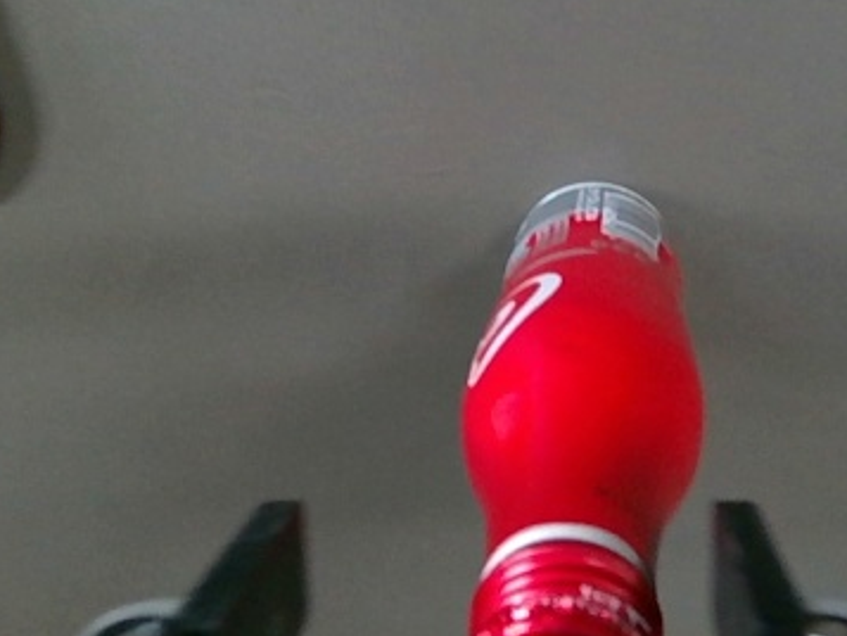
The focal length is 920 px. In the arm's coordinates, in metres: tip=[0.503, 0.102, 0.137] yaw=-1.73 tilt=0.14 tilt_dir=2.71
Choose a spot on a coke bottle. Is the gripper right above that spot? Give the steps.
Coke bottle: pixel (582, 423)
Going straight down, the gripper lands at: (496, 536)
Offset right in the image ≈ 0.015 m
Offset up in the image ≈ 0.017 m
Image right, in the arm's axes = (cos(yaw), sin(yaw)) = (cos(-1.73), sin(-1.73)) = (-0.159, -0.987)
Image up, in the arm's axes = (-sin(yaw), cos(yaw)) = (0.987, -0.159)
Move = offset right × image right + offset up × image up = 0.015 × (-0.159, -0.987) + 0.017 × (0.987, -0.159) = (0.014, -0.018) m
New position = tip + move = (0.503, 0.102) + (0.014, -0.018) = (0.517, 0.084) m
Length of the move = √(0.014² + (-0.018)²) = 0.023 m
Lined up (within 0.02 m)? 0.023 ≥ 0.02, so no
